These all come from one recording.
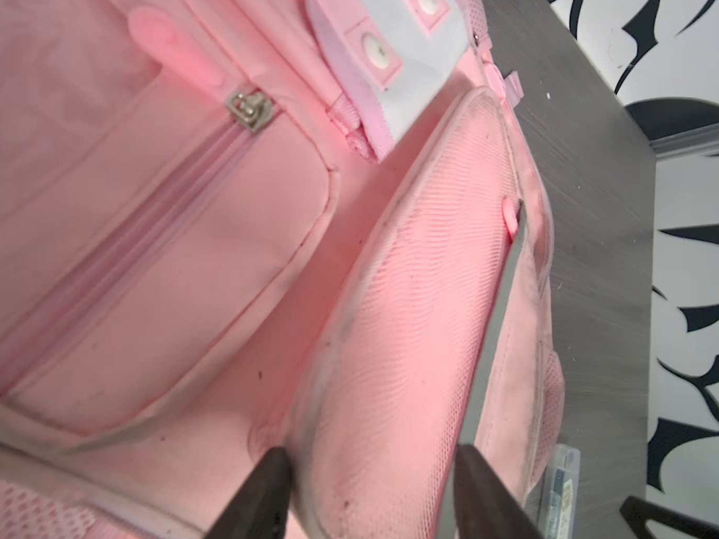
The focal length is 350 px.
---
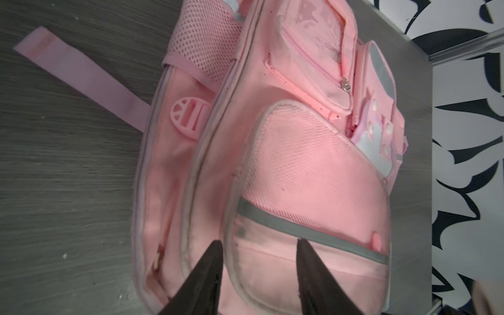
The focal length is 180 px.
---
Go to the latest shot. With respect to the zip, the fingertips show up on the left side of the frame.
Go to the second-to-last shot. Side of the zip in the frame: left.
